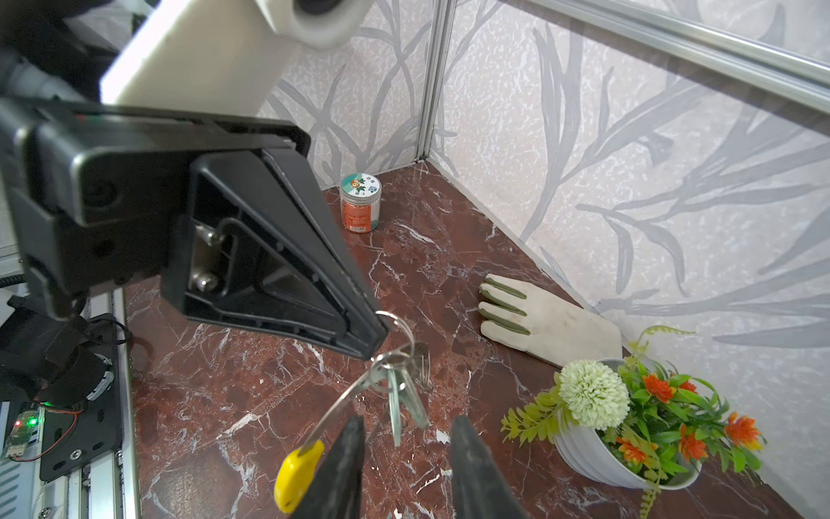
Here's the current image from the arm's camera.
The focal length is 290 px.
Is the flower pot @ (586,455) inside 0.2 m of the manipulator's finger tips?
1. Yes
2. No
2. No
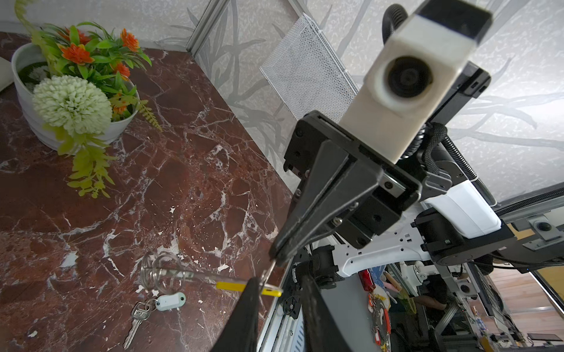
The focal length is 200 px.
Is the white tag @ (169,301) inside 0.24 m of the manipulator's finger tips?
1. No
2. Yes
1. No
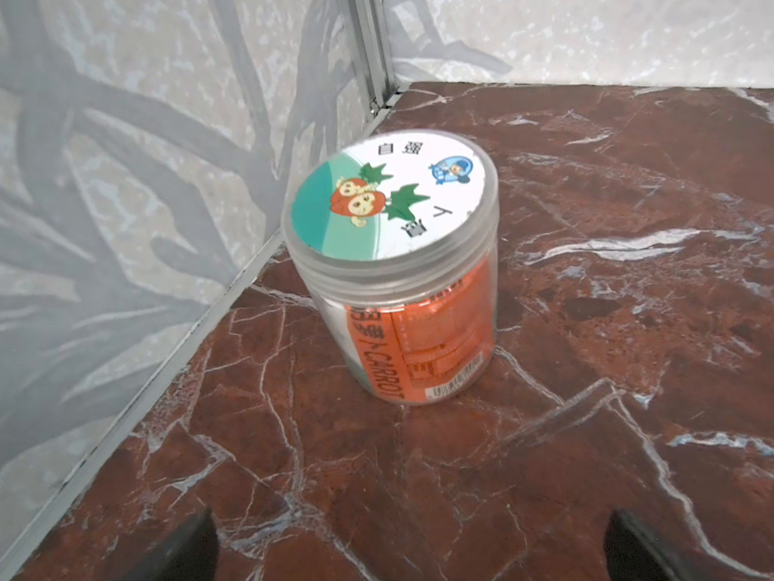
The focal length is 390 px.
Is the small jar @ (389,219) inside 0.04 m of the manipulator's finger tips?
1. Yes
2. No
2. No
